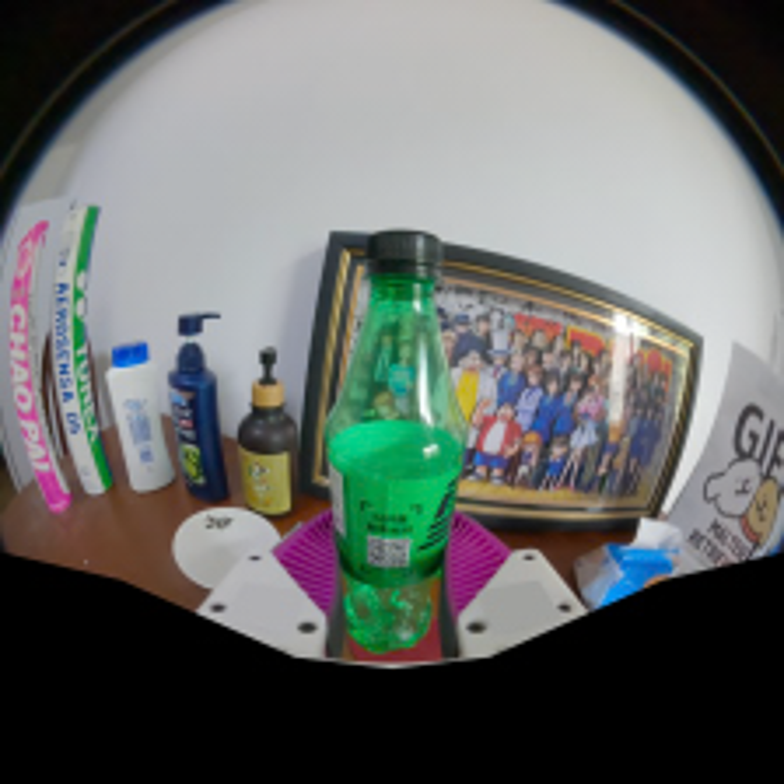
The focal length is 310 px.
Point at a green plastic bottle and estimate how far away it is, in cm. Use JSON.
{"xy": [397, 428], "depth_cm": 9.0}
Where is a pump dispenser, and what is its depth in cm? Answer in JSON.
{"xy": [267, 439], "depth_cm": 30.8}
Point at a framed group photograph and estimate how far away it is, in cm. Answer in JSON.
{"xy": [593, 390], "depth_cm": 35.2}
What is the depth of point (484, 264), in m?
0.327
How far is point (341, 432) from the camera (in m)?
0.095
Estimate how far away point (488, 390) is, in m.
0.366
